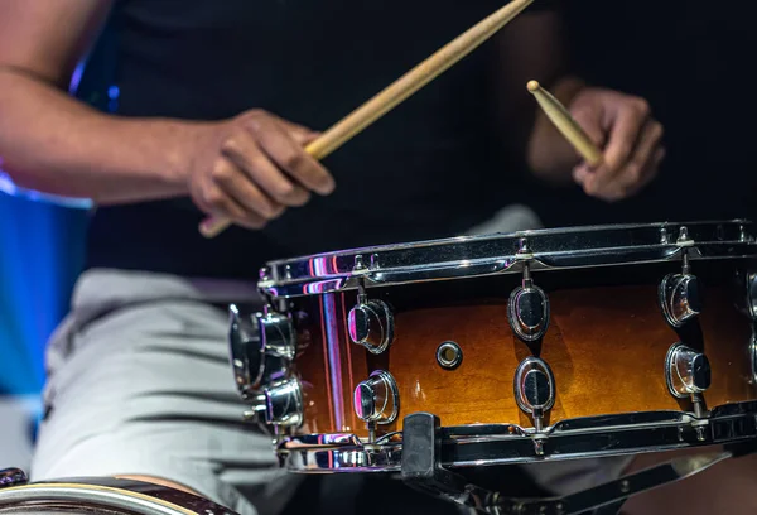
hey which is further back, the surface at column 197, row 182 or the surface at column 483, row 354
surface at column 197, row 182
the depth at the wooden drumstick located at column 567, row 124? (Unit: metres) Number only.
1.18
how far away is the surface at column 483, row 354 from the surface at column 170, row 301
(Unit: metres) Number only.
0.46
